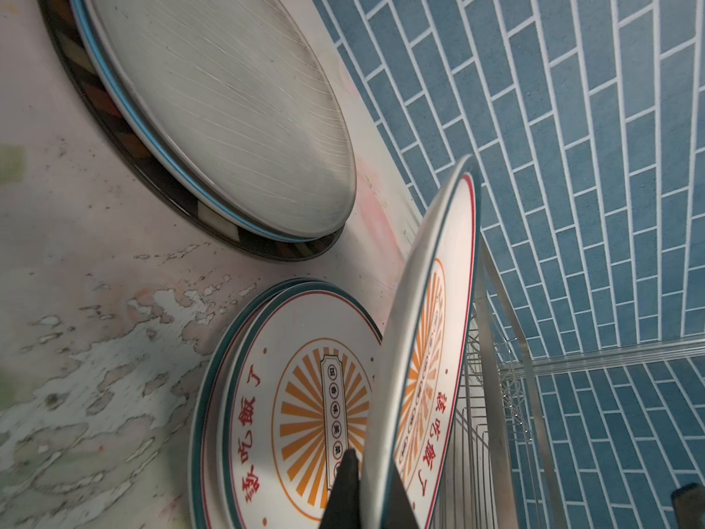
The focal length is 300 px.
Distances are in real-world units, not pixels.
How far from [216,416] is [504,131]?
1.858 ft

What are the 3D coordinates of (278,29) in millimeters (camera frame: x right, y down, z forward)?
(-62, -184, 269)

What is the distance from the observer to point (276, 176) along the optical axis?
0.708 feet

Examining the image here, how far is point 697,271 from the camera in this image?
0.57 metres

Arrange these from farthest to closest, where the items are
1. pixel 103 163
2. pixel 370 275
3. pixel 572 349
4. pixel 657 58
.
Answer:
pixel 572 349 > pixel 657 58 > pixel 370 275 > pixel 103 163

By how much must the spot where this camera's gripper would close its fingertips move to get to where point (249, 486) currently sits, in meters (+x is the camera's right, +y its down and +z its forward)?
(-0.055, 0.045, 0.053)

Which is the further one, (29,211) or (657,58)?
(657,58)

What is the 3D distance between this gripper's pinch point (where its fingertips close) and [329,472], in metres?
0.12

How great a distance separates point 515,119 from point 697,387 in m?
0.71

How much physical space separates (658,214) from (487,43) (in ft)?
1.40

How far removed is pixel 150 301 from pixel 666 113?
0.68 m

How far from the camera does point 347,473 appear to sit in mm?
76

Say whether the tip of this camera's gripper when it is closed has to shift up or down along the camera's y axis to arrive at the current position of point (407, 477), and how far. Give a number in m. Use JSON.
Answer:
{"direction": "down", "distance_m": 0.037}

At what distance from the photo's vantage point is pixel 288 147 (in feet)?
0.79

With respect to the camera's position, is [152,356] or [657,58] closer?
[152,356]

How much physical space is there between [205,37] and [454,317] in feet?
0.76

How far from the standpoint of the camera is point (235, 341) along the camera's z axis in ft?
0.53

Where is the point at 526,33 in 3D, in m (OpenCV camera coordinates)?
(0.247, -0.301, 0.433)

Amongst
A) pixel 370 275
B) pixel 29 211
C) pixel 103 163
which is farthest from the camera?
pixel 370 275

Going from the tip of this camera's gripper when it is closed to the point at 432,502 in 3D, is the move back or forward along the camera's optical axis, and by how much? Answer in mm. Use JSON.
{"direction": "forward", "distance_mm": 64}

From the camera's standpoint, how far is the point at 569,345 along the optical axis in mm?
770

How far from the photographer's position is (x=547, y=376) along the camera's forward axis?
2.637ft

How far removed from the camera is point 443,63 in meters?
0.48

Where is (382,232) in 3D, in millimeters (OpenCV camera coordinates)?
(43, -39, 422)

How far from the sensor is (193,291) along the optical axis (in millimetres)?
178

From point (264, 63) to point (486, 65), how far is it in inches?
14.72

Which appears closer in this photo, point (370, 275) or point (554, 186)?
point (370, 275)
